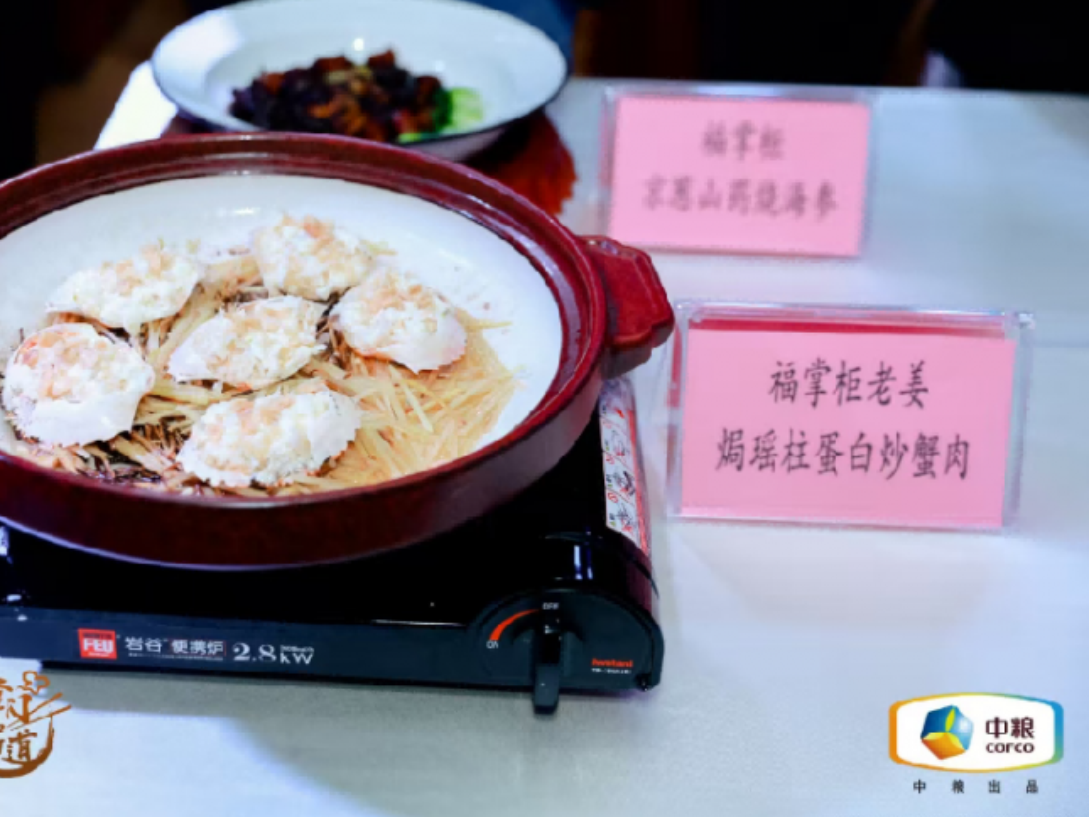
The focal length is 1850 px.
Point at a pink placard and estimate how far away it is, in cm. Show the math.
Location: (845, 426)
Opposite edges: (682, 422), (1007, 432)
Span in pixels = √((1007 − 682)² + (432 − 422)²) = 325 px
Physical span ≈ 16.5 cm
Depth = focal length × physical span / span in pixels = 1850 × 16.5 / 325 = 93.9 cm
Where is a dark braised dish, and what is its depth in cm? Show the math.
Location: (358, 102)
Opposite edges: (237, 95), (480, 105)
Span in pixels = √((480 − 237)² + (105 − 95)²) = 243 px
Physical span ≈ 16.2 cm
Depth = focal length × physical span / span in pixels = 1850 × 16.2 / 243 = 123.3 cm
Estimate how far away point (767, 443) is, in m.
0.947
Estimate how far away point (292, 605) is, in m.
0.853
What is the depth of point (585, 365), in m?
0.835
